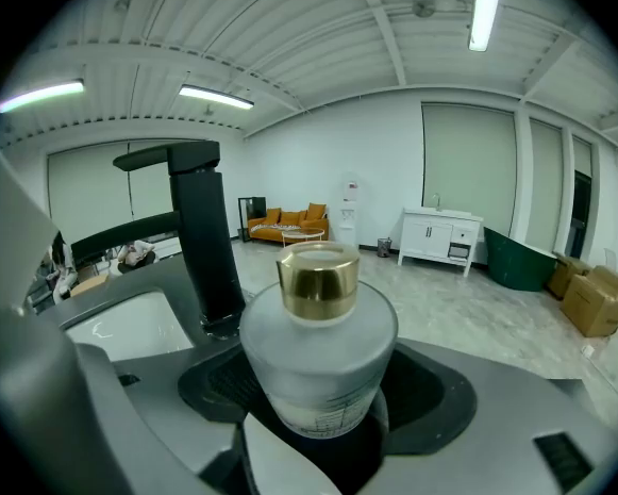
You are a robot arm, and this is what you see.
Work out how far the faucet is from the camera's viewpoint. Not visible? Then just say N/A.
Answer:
0.13 m
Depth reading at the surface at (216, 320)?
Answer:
0.16 m
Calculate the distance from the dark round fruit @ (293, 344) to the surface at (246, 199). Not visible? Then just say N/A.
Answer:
N/A
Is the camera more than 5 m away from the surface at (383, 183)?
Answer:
No
